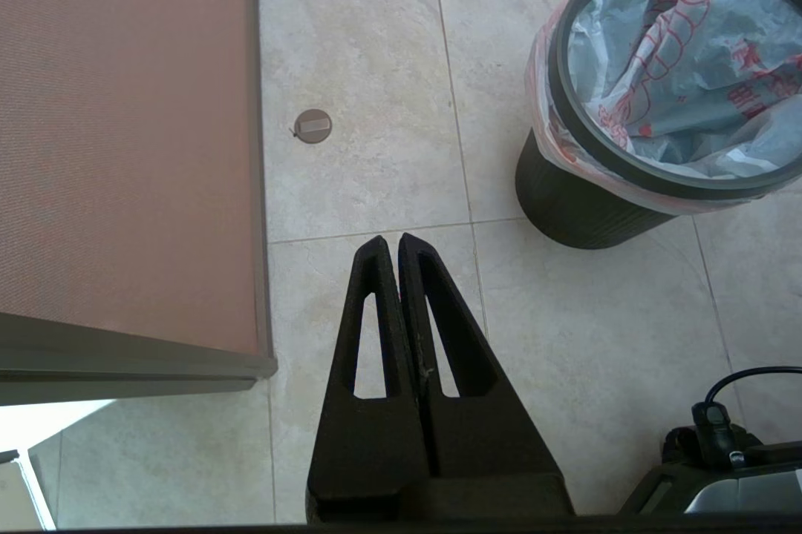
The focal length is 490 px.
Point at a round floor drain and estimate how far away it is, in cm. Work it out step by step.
Pixel: (313, 123)
Opposite edges: (295, 126), (331, 126)
Size in the image = 331 − 295 = 36 px
Real size ≈ 5.8 cm
Distance = focal length × real size ÷ size in the image = 490 × 5.8 ÷ 36 = 78.9 cm
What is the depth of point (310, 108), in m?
0.77
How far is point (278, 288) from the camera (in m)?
0.71
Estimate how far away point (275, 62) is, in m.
0.80
